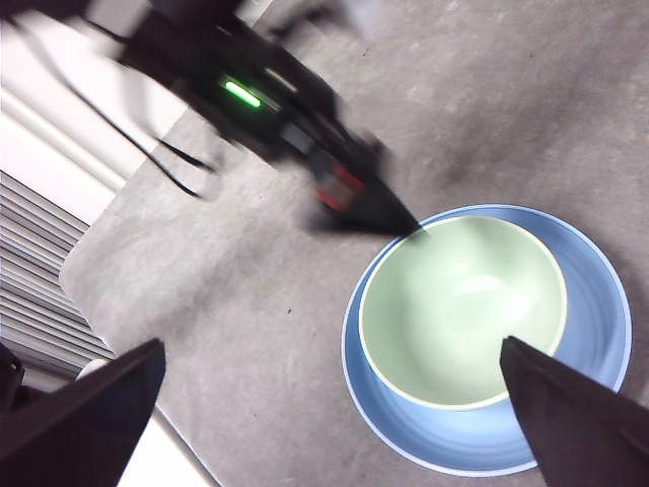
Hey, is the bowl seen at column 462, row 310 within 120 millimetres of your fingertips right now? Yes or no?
No

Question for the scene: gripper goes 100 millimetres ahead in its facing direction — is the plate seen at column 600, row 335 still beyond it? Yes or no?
Yes

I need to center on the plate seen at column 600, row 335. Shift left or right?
Right

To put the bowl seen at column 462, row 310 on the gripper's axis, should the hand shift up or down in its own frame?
Down

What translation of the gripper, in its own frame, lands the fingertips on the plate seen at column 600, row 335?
Right: 171 millimetres, then down: 90 millimetres, then forward: 148 millimetres

